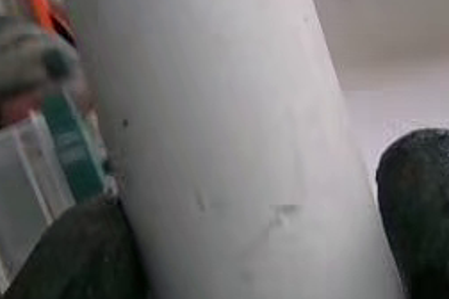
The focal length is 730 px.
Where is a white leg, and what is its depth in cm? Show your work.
Position in the image: (244, 189)
Edges: (110, 149), (335, 84)
Apparent span = sqrt((335 - 110)^2 + (149 - 84)^2) = 234 px
True span ≈ 2.7 cm
Distance from the camera = focal length * true span / apparent span = 730 * 2.7 / 234 = 8.4 cm
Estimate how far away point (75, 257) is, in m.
0.076
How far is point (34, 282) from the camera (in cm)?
7.3
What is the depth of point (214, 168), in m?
0.078
